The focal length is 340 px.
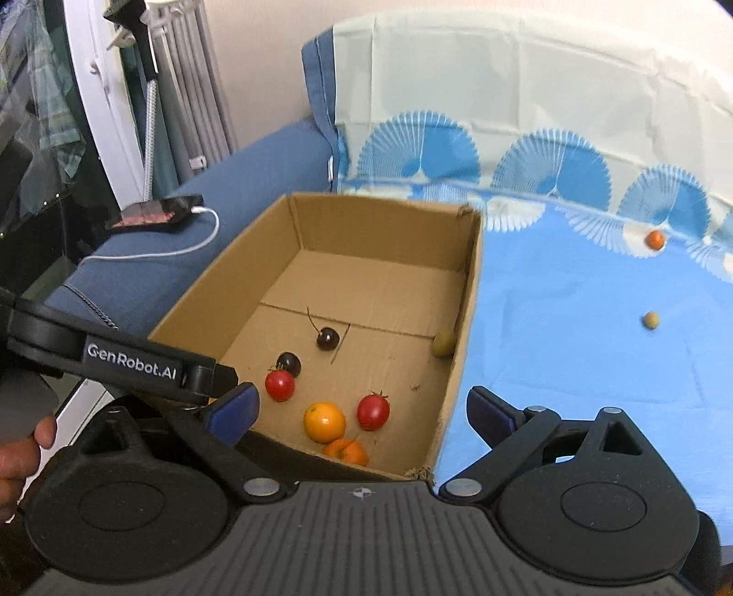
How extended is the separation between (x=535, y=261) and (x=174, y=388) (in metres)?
0.537

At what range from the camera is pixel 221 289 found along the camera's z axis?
0.383 metres

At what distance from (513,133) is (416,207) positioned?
1.179 feet

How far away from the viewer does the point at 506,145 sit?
1.966ft

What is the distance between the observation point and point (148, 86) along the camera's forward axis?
57.7cm

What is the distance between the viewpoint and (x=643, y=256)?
48.3cm

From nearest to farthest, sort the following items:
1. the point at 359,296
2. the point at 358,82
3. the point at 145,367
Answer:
the point at 145,367 < the point at 359,296 < the point at 358,82

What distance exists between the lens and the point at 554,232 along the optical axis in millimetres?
558

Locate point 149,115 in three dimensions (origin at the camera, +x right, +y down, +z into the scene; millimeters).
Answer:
(-519, -465, 616)

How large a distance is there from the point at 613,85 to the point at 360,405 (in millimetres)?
750

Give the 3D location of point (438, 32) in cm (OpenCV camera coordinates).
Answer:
(15.3, -55.7, 51.9)

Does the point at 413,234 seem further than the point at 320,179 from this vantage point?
No

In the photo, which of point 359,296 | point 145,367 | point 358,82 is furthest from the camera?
point 358,82

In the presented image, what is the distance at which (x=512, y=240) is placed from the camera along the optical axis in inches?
21.89

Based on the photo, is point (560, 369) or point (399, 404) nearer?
point (399, 404)

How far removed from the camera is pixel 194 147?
80.0 centimetres

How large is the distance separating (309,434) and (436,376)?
14.4 centimetres

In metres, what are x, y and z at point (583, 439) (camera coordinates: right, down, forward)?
(0.060, 0.036, 0.075)

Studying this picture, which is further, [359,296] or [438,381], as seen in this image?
[359,296]

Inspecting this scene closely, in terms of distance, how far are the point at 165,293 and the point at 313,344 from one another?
0.190 m

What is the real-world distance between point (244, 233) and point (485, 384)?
34.2 cm

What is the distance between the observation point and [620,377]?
0.335 m

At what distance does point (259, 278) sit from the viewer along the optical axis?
45.3cm
